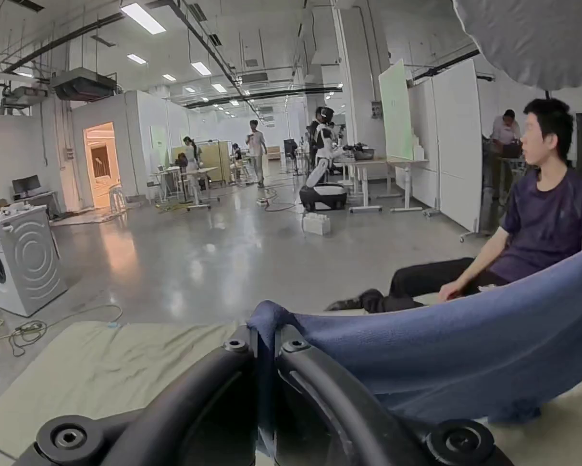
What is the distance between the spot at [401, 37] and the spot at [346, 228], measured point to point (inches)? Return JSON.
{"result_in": 207.2}

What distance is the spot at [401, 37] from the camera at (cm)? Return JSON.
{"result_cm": 507.9}

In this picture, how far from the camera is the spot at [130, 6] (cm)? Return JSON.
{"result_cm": 246.6}

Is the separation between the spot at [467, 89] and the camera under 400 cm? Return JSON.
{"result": true}

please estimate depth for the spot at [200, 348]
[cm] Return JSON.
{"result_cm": 77.8}

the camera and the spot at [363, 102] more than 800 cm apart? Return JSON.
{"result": false}

